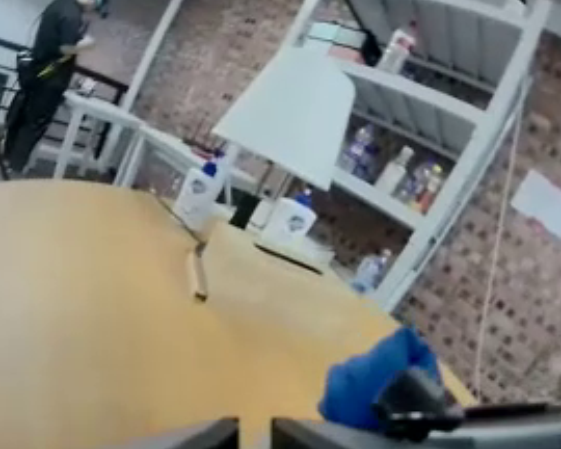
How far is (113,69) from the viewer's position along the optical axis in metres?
3.092

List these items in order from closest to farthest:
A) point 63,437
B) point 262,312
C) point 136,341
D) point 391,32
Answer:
1. point 63,437
2. point 136,341
3. point 262,312
4. point 391,32

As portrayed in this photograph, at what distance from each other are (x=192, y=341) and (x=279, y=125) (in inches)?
12.32

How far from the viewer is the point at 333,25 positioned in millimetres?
1287

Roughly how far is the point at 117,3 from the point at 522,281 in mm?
4857

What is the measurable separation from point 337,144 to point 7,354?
491mm

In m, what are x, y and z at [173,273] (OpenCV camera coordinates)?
(-0.151, 0.068, 0.421)

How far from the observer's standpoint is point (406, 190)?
121.9 centimetres

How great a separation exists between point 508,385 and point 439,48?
1.659 m

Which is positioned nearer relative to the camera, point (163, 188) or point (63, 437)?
point (63, 437)

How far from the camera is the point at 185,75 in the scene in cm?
256.6

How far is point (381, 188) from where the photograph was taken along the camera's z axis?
1.194m

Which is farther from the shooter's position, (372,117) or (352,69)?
(372,117)

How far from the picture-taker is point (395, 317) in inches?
61.59

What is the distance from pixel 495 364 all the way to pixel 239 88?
2.342m

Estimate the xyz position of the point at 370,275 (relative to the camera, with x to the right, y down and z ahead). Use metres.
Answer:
(0.368, 0.201, 1.245)

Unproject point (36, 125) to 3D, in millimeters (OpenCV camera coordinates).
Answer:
(-1600, -713, 1709)

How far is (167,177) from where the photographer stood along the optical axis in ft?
8.008

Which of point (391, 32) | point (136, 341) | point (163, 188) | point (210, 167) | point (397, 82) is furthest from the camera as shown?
point (163, 188)

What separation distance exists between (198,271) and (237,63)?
7.476 ft

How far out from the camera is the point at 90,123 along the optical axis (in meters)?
2.523

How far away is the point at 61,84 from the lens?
5.683 ft
